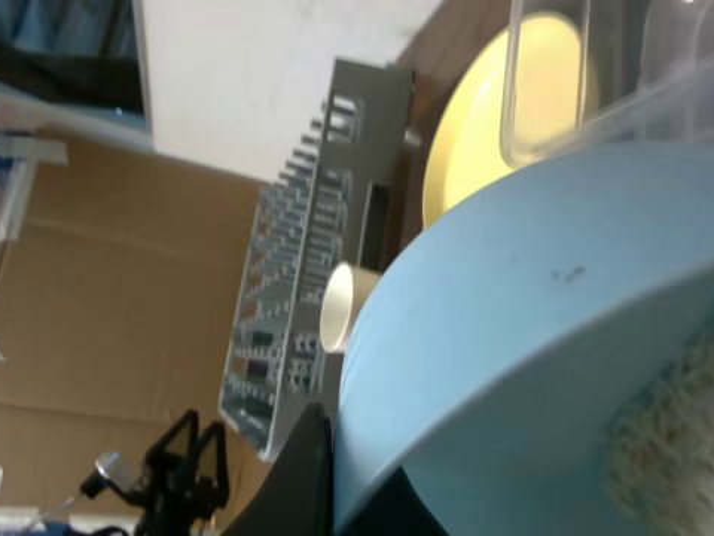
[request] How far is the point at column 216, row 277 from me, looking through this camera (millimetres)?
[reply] Looks like 1115 mm.
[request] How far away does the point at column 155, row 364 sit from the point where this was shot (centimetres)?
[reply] 104.7 cm, roughly.
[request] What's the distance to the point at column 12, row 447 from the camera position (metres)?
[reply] 0.945 m.
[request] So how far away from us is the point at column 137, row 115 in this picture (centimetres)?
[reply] It's 110.8 cm away.
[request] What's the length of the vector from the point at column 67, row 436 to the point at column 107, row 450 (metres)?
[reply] About 0.086 m.
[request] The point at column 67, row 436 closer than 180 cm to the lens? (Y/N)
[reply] Y.
